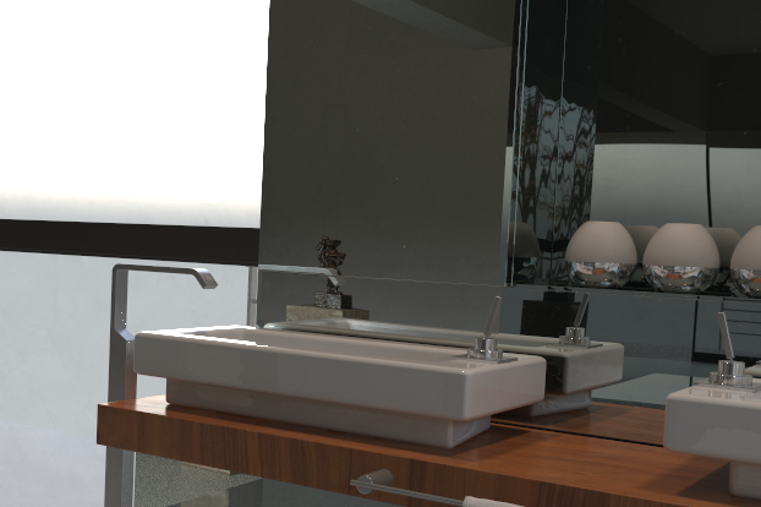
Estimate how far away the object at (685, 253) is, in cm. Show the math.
Edges: (643, 258), (719, 258)
Actual size ~ 14.6 cm
Size in pixels = 719 - 643 = 76 px
Focal length ~ 1080 px
Distance from the camera = focal length * actual size / size in pixels = 1080 * 14.6 / 76 = 207.5 cm
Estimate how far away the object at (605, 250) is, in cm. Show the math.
Edges: (565, 254), (637, 254)
Actual size ~ 14.3 cm
Size in pixels = 637 - 565 = 72 px
Distance from the camera = focal length * actual size / size in pixels = 1080 * 14.3 / 72 = 214.5 cm
